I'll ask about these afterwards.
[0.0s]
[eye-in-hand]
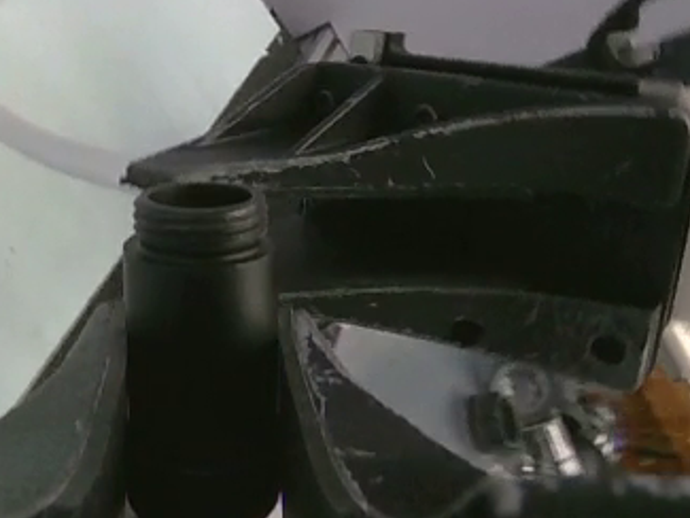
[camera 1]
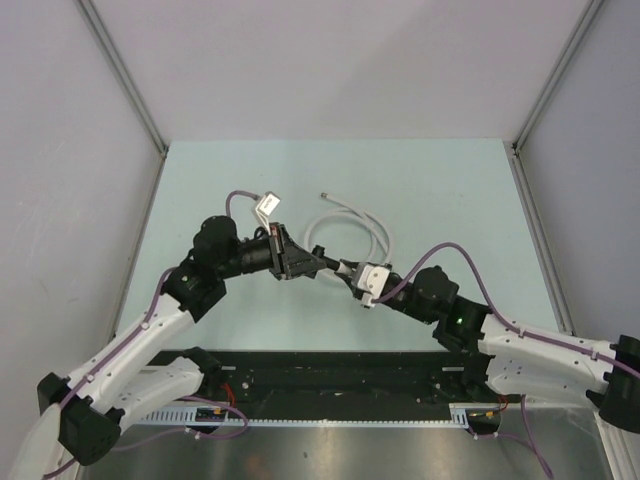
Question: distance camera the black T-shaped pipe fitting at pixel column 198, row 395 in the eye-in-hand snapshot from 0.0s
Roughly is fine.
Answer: 12 centimetres

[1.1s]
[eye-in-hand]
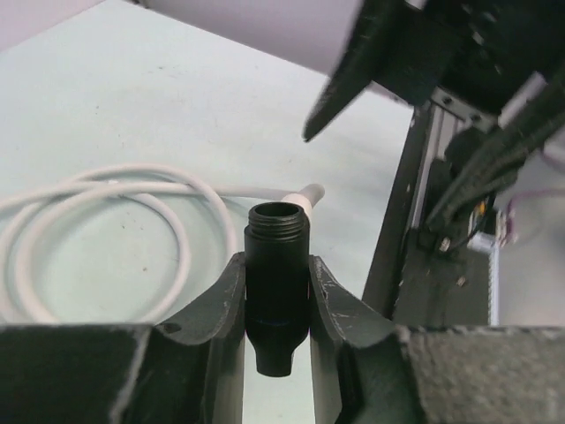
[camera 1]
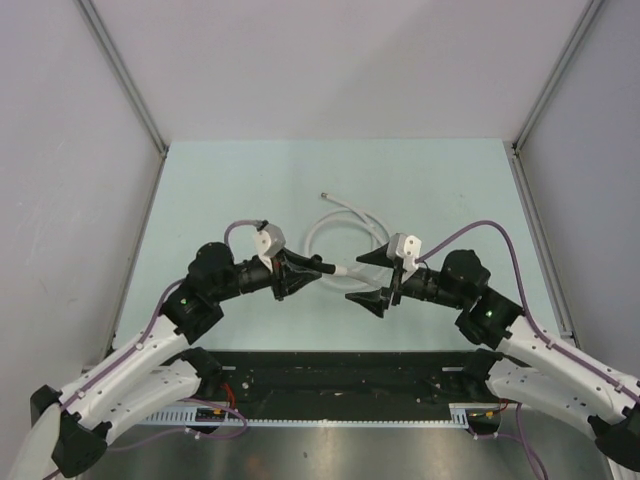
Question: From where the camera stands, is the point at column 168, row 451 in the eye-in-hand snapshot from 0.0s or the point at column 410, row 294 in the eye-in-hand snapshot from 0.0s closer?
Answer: the point at column 168, row 451 in the eye-in-hand snapshot from 0.0s

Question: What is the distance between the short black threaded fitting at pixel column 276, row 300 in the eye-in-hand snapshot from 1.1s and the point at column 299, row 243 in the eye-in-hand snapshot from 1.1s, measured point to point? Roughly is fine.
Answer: 2 centimetres

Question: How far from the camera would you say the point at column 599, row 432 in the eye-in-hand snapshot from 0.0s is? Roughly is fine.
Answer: 96 centimetres

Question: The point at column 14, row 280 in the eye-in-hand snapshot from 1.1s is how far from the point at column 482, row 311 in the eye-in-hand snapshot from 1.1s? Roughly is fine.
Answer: 55 centimetres

